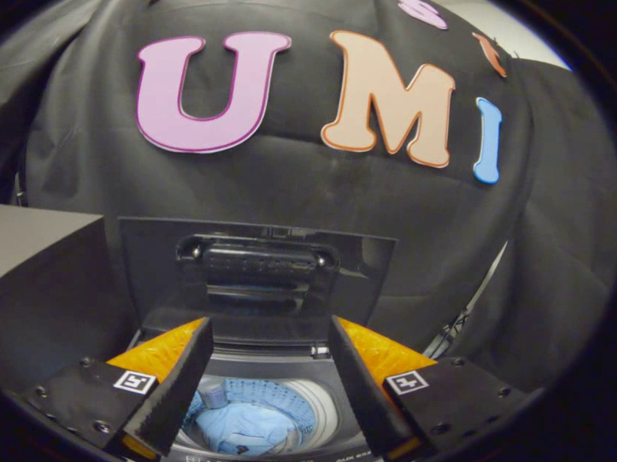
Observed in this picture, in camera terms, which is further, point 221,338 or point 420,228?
point 420,228

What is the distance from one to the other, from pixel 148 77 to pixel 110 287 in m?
0.44

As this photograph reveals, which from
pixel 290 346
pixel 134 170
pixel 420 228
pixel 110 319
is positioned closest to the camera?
pixel 110 319

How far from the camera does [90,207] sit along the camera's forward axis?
37.1 centimetres

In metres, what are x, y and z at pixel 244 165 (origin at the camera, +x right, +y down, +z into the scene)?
(-0.112, -0.135, 0.404)

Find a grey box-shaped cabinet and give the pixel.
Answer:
(18, 261)

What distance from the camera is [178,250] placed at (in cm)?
25.2

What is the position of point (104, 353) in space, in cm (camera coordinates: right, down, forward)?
(-26.6, 19.7, 19.2)

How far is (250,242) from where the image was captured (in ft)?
0.86

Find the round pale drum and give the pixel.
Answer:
[318,413]

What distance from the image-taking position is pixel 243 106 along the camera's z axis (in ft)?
1.16

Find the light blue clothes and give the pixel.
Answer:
[251,424]

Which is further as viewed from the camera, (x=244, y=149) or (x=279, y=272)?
(x=244, y=149)

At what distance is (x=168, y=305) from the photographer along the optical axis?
0.28m

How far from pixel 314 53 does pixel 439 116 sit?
0.30 metres

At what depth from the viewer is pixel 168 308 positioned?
0.941 feet

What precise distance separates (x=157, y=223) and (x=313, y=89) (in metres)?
0.35

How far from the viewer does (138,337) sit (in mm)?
268

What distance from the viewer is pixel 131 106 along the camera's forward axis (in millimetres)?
310

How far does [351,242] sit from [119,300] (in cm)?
35.3
